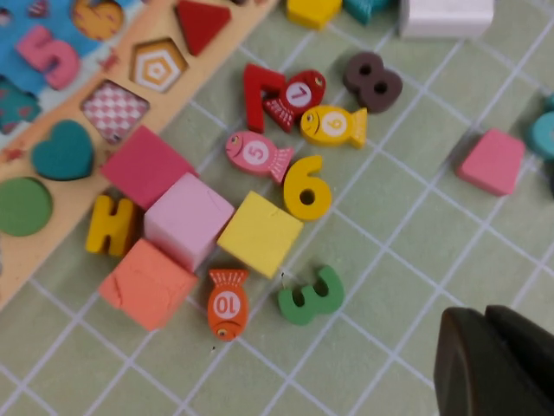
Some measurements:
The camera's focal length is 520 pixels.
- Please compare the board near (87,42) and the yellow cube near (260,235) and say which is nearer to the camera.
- The yellow cube.
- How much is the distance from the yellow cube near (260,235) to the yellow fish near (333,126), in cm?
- 8.4 cm.
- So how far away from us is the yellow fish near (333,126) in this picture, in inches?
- 12.5 in.
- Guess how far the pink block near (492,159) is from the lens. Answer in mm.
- 320 mm.
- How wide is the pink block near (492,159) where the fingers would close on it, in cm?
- 3.0 cm.
